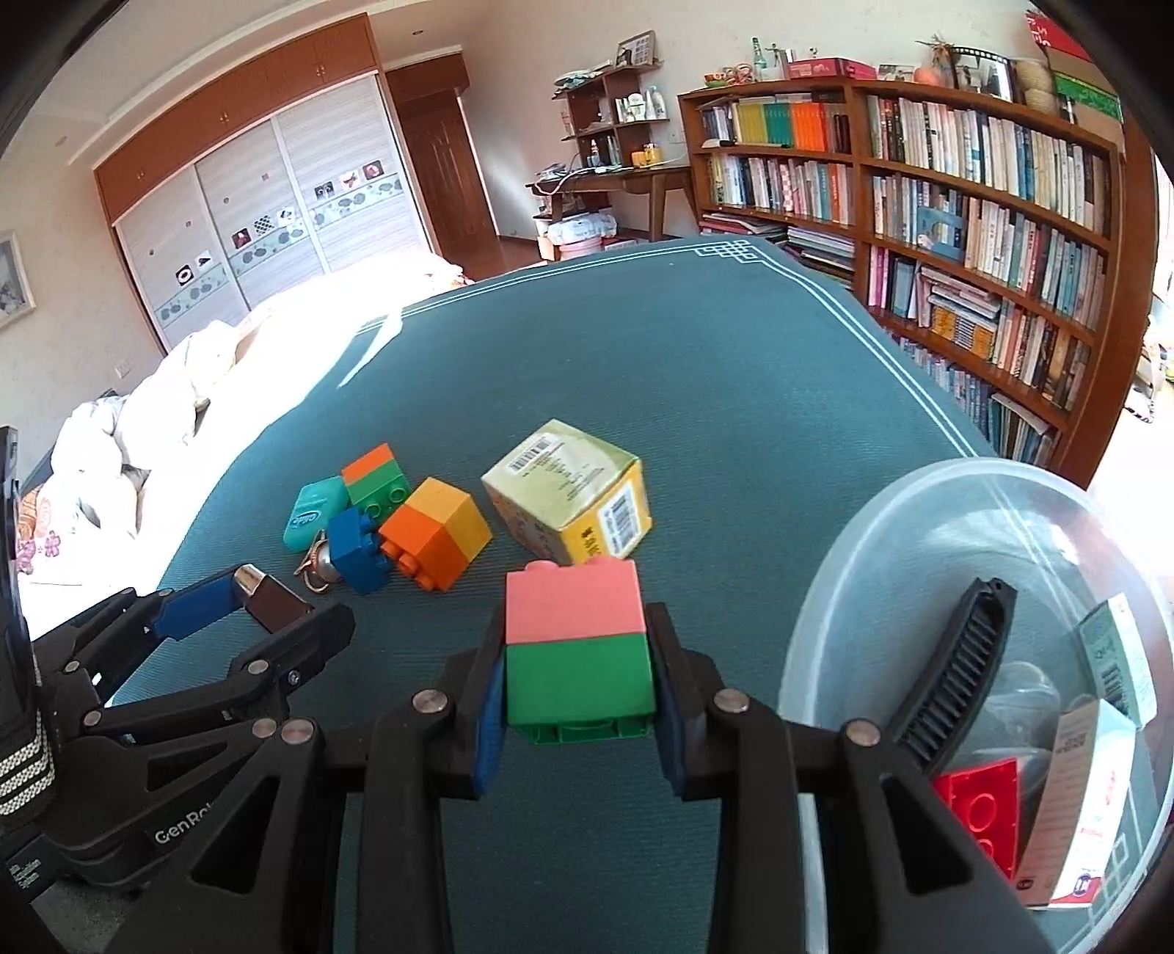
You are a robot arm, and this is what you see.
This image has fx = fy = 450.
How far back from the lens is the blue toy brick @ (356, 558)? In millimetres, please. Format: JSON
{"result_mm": 191}
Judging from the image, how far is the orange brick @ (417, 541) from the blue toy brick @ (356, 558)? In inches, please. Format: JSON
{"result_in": 1.4}
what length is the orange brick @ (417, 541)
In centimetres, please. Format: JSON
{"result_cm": 4.2}
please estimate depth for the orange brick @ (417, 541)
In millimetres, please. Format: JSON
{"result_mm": 183}
